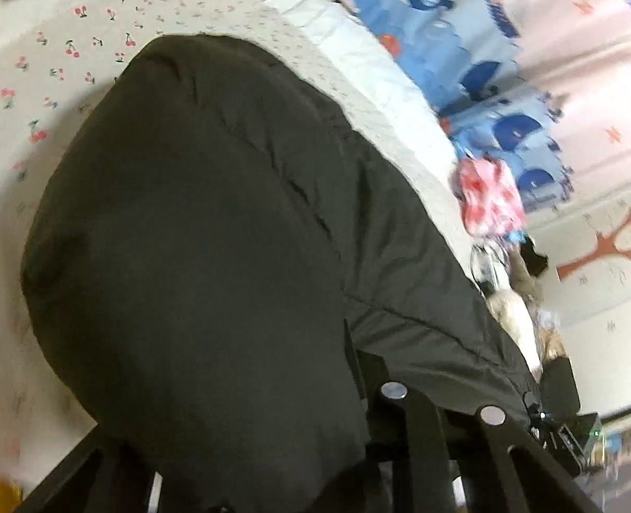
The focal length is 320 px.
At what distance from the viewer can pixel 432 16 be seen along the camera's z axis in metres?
0.80

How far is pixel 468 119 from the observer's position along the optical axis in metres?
1.03

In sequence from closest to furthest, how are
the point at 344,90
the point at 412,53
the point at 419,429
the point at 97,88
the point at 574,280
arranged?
the point at 419,429, the point at 97,88, the point at 344,90, the point at 412,53, the point at 574,280

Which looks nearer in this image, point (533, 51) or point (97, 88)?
point (97, 88)

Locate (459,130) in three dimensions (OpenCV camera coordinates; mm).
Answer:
(534, -462, 1049)

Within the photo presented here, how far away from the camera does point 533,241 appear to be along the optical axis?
1672mm

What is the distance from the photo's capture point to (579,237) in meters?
1.44

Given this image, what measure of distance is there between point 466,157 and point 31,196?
112.0 centimetres

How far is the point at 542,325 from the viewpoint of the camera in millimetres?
1409

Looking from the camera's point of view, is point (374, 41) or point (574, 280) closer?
point (374, 41)

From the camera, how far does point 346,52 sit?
0.68m

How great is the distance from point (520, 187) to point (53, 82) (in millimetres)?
1717

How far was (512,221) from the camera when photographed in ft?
3.60

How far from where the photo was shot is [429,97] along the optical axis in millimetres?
1076

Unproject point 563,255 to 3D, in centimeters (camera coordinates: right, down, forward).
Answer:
(147.0, 0.0, 150.1)

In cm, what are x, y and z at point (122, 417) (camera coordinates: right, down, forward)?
(-4.7, 4.0, 6.2)

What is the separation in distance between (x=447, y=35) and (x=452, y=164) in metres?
0.46

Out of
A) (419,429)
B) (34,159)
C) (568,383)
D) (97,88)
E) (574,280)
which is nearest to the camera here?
(419,429)

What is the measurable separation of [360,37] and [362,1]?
0.17 m

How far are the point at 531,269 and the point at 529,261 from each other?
4.6 centimetres

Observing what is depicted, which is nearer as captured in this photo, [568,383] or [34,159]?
[34,159]

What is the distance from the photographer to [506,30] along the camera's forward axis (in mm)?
779

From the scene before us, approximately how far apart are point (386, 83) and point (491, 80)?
0.62 m
